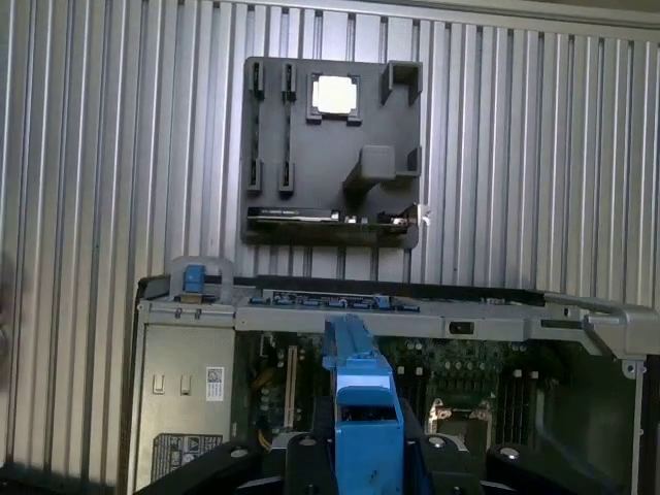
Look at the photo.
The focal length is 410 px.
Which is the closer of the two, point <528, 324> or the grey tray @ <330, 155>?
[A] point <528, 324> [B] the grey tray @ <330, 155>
[A] point <528, 324>

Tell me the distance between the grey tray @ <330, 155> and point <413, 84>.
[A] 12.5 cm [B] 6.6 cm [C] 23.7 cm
[A] 12.5 cm

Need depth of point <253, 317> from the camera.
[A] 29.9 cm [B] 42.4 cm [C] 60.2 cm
[A] 29.9 cm

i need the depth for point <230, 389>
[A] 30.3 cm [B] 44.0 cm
[A] 30.3 cm

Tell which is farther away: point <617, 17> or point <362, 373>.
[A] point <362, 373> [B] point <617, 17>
[B] point <617, 17>

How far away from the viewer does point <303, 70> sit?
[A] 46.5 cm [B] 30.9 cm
[A] 46.5 cm

